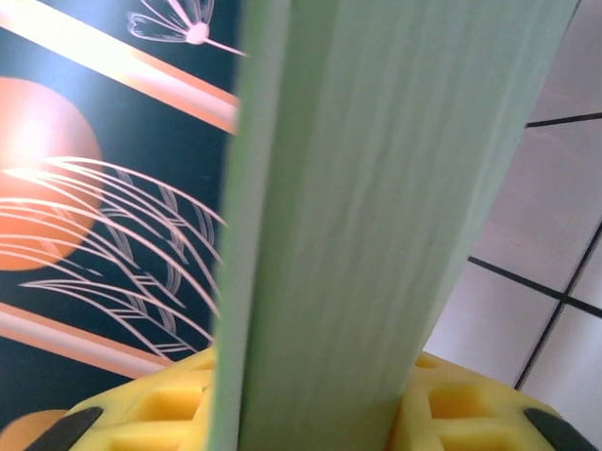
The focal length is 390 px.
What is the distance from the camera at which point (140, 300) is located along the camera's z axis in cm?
49.7

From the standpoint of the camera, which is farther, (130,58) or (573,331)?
(130,58)

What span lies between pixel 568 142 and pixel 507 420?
0.719 feet

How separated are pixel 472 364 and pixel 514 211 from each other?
99mm

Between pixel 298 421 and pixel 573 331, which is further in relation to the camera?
pixel 573 331

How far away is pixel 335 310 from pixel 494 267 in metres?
0.217

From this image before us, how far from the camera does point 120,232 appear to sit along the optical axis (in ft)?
1.574

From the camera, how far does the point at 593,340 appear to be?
165mm

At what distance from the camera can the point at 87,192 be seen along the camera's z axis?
46.7 cm

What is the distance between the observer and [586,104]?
22.2 cm

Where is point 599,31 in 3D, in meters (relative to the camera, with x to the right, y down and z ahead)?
(0.184, -0.120, 0.237)

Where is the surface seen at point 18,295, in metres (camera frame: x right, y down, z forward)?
(-0.352, 0.087, 0.476)

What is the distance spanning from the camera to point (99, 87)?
17.65 inches

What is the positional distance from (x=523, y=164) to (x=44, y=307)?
0.542 meters

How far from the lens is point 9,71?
1.416 feet

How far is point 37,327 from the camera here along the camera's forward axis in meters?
0.485

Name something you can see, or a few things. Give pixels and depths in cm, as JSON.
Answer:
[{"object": "box", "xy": [380, 234], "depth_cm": 5.3}]

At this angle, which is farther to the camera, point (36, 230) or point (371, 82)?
point (36, 230)
